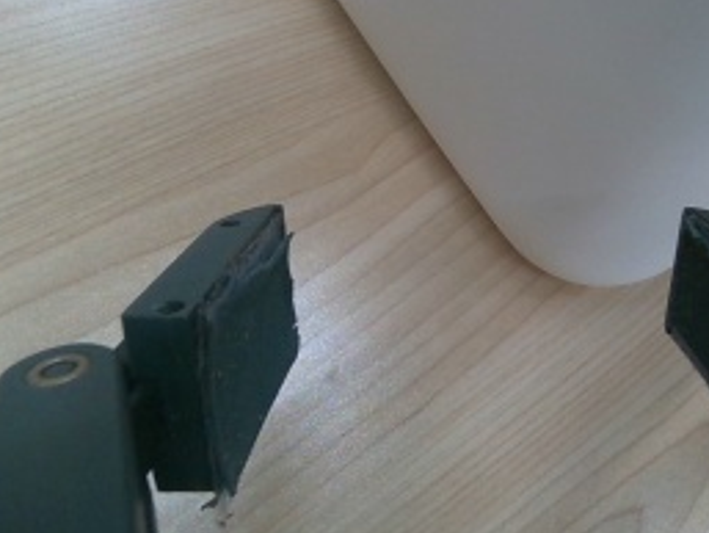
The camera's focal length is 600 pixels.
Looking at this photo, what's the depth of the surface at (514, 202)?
About 15.3 centimetres from the camera.
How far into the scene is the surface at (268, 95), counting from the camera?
Looks like 18.5 centimetres.
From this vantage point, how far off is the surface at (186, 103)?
It's 18.0 centimetres away.
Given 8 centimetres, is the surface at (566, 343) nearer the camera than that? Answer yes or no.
no
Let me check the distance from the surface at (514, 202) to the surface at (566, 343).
roughly 4.3 centimetres
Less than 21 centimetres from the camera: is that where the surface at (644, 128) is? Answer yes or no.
yes
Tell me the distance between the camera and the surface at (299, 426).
It's roughly 14.4 centimetres from the lens.
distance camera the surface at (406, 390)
About 15.1 centimetres from the camera.
